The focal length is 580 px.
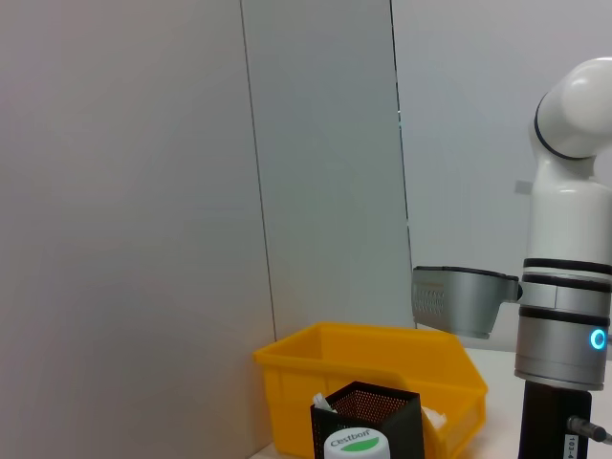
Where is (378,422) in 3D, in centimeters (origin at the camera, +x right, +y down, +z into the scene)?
(7.3, 17.7, 54.4)

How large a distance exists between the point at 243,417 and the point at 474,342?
0.50m

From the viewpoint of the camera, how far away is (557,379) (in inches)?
15.03

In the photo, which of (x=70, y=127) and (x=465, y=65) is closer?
(x=70, y=127)

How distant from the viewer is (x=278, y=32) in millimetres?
733

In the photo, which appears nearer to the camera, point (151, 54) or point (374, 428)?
point (374, 428)

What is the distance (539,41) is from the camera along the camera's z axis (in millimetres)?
889

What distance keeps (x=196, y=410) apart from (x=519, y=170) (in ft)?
2.05

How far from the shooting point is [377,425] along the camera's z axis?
1.552ft

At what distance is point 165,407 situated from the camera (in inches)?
22.18

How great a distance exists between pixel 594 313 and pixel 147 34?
0.45 meters

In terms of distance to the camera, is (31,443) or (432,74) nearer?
(31,443)

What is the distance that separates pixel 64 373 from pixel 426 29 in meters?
0.78

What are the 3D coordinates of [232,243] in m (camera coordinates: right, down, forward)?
(-0.074, 0.013, 0.646)

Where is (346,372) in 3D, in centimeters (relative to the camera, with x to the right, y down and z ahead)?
(4.7, 14.2, 59.0)

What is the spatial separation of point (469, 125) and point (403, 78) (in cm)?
14.0

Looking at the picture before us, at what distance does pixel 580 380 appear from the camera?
37.7 centimetres

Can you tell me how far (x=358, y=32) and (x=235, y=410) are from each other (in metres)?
0.59

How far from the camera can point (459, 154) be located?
0.97 metres

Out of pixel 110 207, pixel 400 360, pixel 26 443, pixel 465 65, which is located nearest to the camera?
pixel 26 443

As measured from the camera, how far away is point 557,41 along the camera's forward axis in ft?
2.88

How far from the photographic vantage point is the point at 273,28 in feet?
2.37

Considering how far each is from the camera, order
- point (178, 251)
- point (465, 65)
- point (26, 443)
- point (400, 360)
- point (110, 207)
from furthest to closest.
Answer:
point (465, 65)
point (400, 360)
point (178, 251)
point (110, 207)
point (26, 443)
